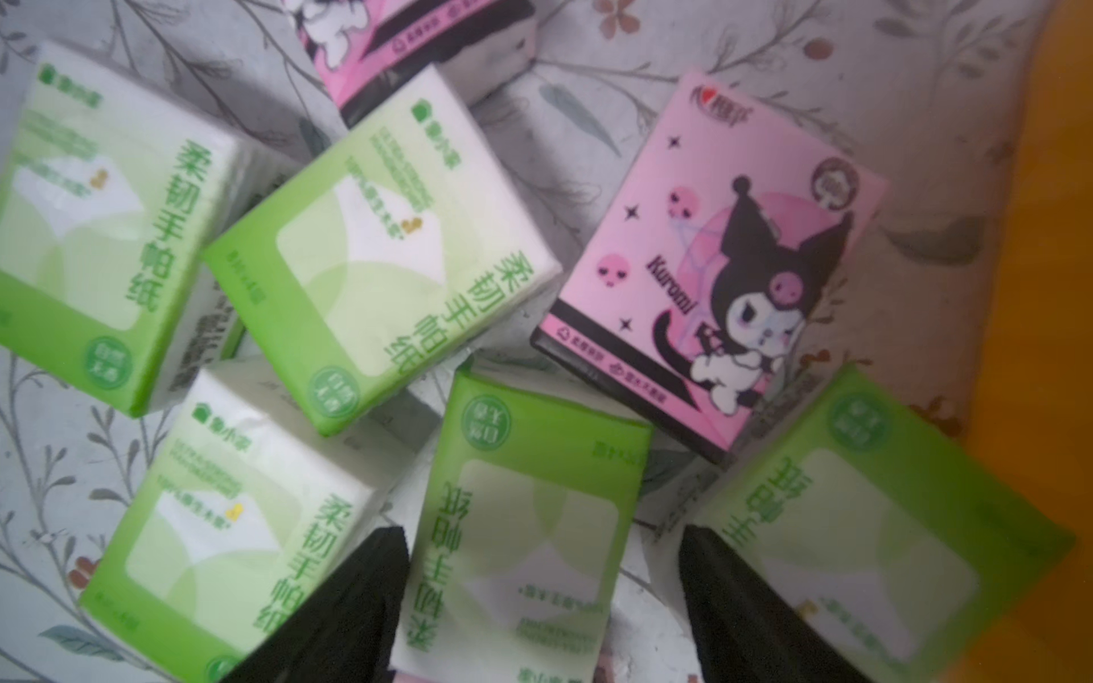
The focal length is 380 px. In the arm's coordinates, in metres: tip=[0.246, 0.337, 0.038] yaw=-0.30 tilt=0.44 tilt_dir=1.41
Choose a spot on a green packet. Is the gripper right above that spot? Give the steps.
Green packet: pixel (256, 494)
Spot straight below the gripper: (544, 553)
Gap right in the image ~ -0.071 m
Gap up in the image ~ 0.013 m
Image right, in the arm's axes = (cos(yaw), sin(yaw)) = (cos(-0.30), sin(-0.30)) = (0.955, -0.296)
Image up, in the arm's axes = (-sin(yaw), cos(yaw)) = (0.296, 0.955)
Move = gap right * image right + gap up * image up = -0.071 * (0.955, -0.296) + 0.013 * (0.296, 0.955) = (-0.064, 0.033) m
New position = tip + move = (0.246, 0.337) + (-0.064, 0.033) = (0.182, 0.370) m
Distance to move = sqrt((-0.064)**2 + 0.033**2) = 0.072 m
Lined up (within 0.02 m)? 0.072 >= 0.02, so no
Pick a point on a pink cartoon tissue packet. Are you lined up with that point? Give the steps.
Pink cartoon tissue packet: pixel (742, 209)
Spot straight below the gripper: (544, 553)
Gap right in the image ~ 0.044 m
Gap up in the image ~ 0.077 m
Image right, in the arm's axes = (cos(yaw), sin(yaw)) = (cos(-0.30), sin(-0.30)) = (0.955, -0.296)
Image up, in the arm's axes = (-sin(yaw), cos(yaw)) = (0.296, 0.955)
Move = gap right * image right + gap up * image up = 0.044 * (0.955, -0.296) + 0.077 * (0.296, 0.955) = (0.065, 0.061) m
New position = tip + move = (0.246, 0.337) + (0.065, 0.061) = (0.311, 0.398) m
Distance to move = sqrt(0.065**2 + 0.061**2) = 0.089 m
Lined up (within 0.02 m)? 0.089 >= 0.02, so no
